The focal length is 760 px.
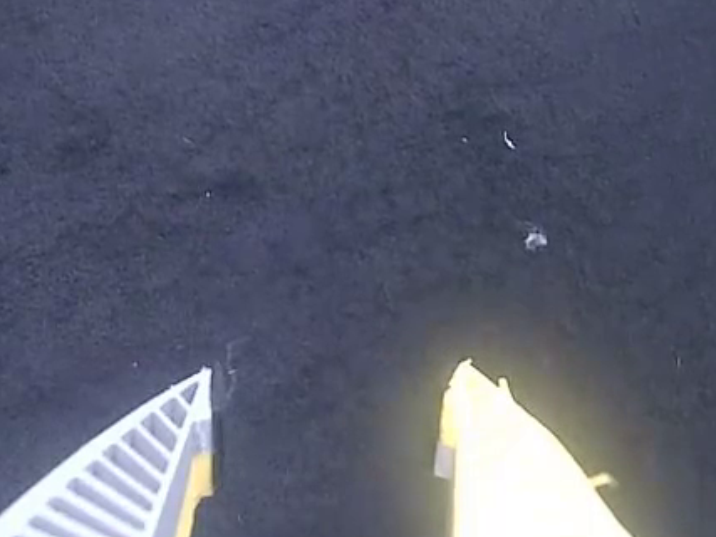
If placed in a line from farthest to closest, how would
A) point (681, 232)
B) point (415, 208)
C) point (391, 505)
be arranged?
point (681, 232) > point (415, 208) > point (391, 505)

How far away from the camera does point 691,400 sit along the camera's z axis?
0.280 meters

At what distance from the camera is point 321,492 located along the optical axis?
0.213 meters

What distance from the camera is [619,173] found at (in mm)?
304

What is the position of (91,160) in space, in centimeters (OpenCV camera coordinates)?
(-7.8, -3.2, 21.9)

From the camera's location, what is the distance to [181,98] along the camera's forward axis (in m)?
0.237

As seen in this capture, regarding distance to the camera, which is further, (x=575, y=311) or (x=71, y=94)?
(x=575, y=311)

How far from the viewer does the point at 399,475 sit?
0.737 feet

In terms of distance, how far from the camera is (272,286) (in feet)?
0.750

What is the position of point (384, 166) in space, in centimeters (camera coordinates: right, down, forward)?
(0.9, -3.4, 26.0)

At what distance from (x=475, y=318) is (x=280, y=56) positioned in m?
0.109

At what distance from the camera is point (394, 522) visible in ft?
0.718

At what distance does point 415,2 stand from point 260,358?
152 mm

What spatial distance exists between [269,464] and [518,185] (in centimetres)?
13.8

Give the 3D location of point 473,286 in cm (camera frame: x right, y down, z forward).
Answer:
(3.8, 0.6, 25.8)

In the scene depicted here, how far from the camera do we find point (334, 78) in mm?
264

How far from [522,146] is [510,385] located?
0.298 feet

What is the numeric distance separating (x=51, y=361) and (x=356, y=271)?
9.6 centimetres

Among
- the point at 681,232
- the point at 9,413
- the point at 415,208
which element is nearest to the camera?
the point at 9,413

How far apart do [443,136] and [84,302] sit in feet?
0.453

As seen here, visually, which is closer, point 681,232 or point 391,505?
point 391,505

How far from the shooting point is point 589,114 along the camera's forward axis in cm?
30.8

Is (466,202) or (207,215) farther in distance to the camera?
(466,202)
